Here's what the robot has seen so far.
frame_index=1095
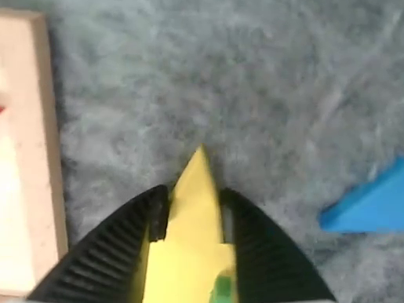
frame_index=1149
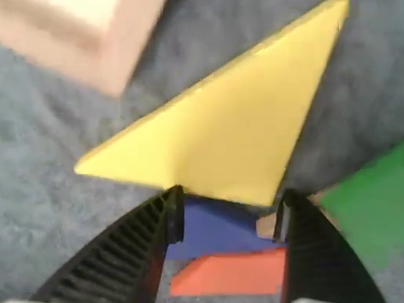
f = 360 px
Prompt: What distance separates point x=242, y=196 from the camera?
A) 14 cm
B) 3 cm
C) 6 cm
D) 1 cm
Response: A)

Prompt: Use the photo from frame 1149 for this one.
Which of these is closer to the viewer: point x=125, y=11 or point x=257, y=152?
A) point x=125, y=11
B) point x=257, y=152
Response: A)

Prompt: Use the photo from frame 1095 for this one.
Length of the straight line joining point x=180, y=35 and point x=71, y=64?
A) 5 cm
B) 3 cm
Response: B)

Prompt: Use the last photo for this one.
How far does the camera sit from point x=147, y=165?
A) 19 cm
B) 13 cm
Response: B)

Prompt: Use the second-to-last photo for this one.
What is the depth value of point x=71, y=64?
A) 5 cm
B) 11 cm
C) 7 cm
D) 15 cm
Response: B)

